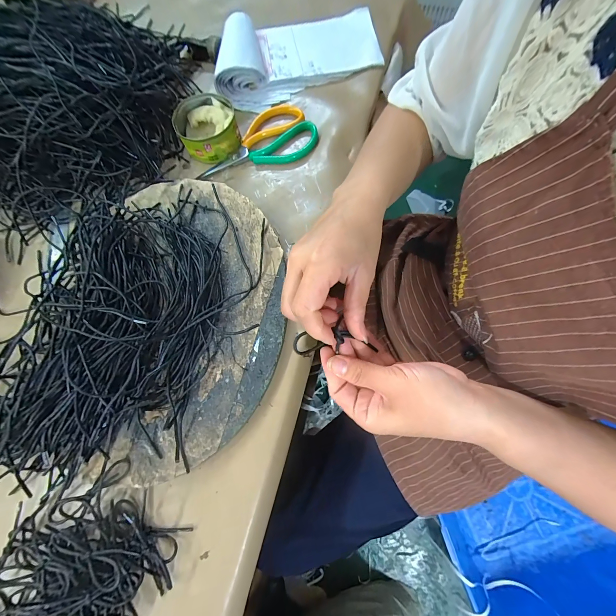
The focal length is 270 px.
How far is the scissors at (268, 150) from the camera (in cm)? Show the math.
Edges: (199, 175), (307, 154)
Physical span parallel to the image plane ≈ 15.7 cm
Span in pixels = √((307 - 199)² + (175 - 154)²) = 110 px
Depth = focal length · physical span / span in pixels = 270 · 15.7 / 110 = 38.5 cm
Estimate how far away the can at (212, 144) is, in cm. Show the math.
Edges: (193, 95), (221, 161)
Physical span parallel to the image plane ≈ 10.2 cm
Span in pixels = √((221 - 193)² + (161 - 95)²) = 72 px
Depth = focal length · physical span / span in pixels = 270 · 10.2 / 72 = 38.2 cm
